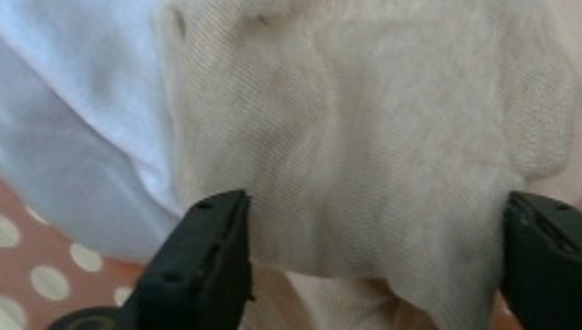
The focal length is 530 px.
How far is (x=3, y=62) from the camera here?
0.13 m

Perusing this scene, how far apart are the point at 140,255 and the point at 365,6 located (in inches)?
3.36

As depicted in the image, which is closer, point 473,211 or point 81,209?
point 473,211

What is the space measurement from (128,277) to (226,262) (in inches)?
2.68

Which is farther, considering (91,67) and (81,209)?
(81,209)

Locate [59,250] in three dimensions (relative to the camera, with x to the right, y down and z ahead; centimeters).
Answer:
(-5.3, 2.0, 12.5)

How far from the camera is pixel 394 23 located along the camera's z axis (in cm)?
10.0

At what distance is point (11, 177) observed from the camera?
12.7 centimetres

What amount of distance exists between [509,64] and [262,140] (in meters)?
0.05

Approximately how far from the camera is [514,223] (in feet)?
0.28

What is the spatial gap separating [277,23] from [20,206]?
7.1cm

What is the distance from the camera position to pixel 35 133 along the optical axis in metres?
0.13

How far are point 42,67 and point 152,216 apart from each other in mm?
48

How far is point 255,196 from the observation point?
0.09 meters

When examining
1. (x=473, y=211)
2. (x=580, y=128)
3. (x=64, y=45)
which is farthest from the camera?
(x=580, y=128)

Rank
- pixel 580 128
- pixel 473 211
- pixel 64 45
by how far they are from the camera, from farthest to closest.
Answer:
pixel 580 128 > pixel 64 45 > pixel 473 211

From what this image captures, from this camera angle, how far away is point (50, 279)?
0.382ft

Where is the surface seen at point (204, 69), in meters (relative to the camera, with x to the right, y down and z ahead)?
(-0.017, -0.018, 0.106)

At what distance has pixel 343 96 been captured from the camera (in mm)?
98

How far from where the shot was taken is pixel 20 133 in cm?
12.9

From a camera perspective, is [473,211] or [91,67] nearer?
[473,211]

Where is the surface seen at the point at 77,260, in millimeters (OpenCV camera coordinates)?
(-50, 23, 127)
